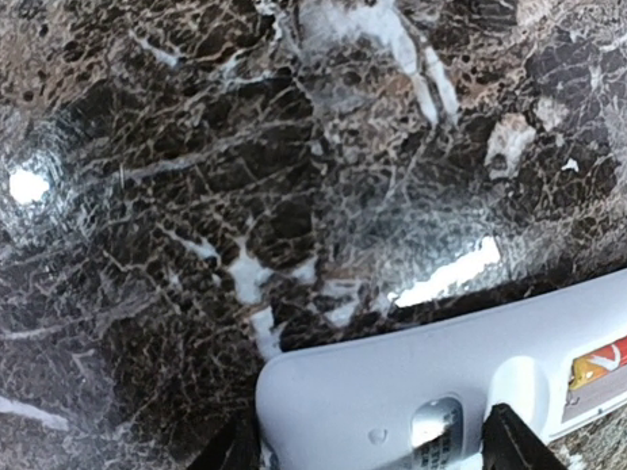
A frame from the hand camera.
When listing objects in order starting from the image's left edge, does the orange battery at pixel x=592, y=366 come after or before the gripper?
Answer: after
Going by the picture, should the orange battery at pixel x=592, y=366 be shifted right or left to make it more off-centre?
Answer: right
